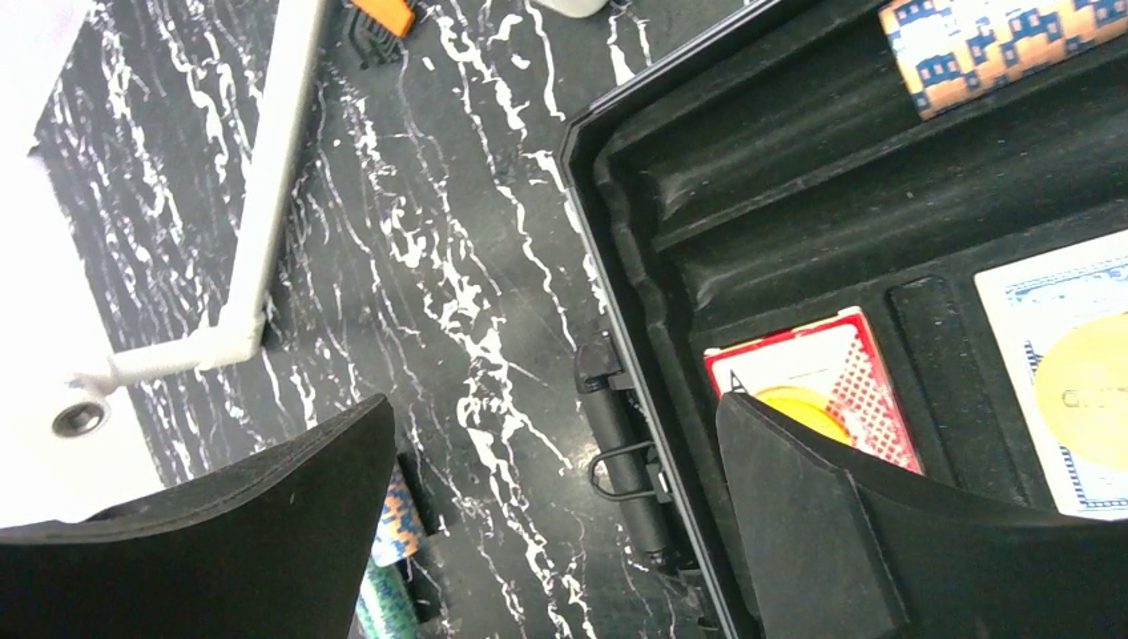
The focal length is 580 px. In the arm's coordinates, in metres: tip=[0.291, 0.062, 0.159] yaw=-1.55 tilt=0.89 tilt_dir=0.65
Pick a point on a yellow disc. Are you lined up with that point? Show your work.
Yellow disc: at (1083, 369)
Going straight down, the gripper lands at: (721, 325)
Error right in the image ~ 0.117 m
Error up in the image ~ 0.001 m
Image right, in the arm's axes = (cos(yaw), sin(yaw)) = (cos(-1.55), sin(-1.55)) = (0.021, -1.000)
Image up, in the arm's axes = (-sin(yaw), cos(yaw)) = (1.000, 0.021)
Move = error right * image right + error up * image up = 0.117 * (0.021, -1.000) + 0.001 * (1.000, 0.021) = (0.003, -0.117) m
Goal = tip + move = (0.291, 0.062) + (0.003, -0.117) = (0.294, -0.055) m
Length of the move = sqrt(0.003**2 + (-0.117)**2) = 0.117 m
Lined up (within 0.02 m)? 0.117 >= 0.02, so no
